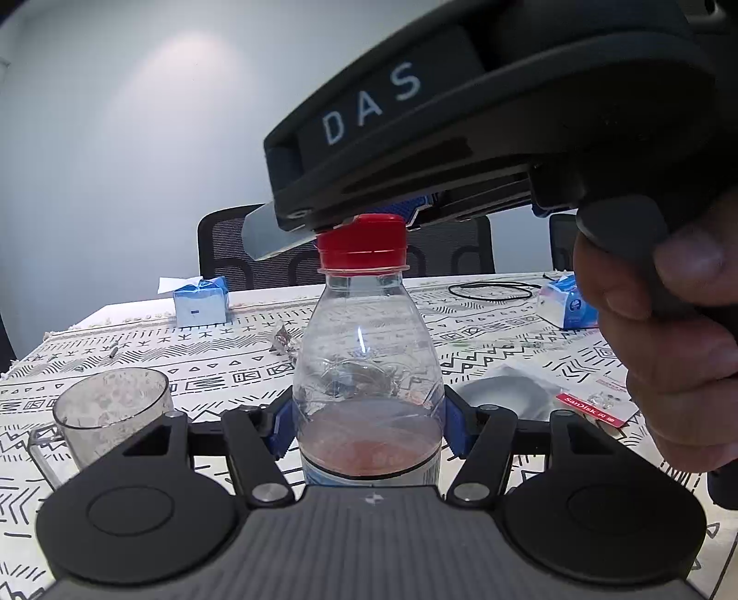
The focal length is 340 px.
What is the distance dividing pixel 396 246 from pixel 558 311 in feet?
1.786

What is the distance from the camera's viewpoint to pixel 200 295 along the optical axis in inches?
23.22

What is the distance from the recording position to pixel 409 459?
0.372 feet

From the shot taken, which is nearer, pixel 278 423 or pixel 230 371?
pixel 278 423

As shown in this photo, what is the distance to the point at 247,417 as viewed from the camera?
0.318ft

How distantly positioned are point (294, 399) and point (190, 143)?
1.814 metres

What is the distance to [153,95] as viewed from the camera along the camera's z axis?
127.3cm

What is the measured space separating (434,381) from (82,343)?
2.270 feet

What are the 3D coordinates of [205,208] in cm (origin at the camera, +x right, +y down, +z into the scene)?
(-83.5, -52.9, 151.7)

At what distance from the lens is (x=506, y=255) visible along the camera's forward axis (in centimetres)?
199.7

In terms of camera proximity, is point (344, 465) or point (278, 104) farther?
point (278, 104)

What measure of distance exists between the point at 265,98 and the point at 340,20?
0.706 meters

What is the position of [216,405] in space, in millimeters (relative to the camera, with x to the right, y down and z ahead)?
(-164, 96, 328)

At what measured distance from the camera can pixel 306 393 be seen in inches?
4.60

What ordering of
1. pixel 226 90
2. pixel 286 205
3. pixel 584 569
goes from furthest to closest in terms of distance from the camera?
pixel 226 90, pixel 286 205, pixel 584 569

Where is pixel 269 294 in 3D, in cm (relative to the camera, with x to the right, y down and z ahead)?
(-26.6, -5.3, 86.7)

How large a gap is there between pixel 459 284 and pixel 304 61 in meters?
1.534

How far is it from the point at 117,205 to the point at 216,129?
651mm

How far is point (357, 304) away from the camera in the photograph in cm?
11.7

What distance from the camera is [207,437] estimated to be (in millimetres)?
91

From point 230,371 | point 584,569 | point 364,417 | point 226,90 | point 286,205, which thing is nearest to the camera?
point 584,569

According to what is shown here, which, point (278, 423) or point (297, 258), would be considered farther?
point (297, 258)

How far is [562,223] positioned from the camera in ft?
4.406
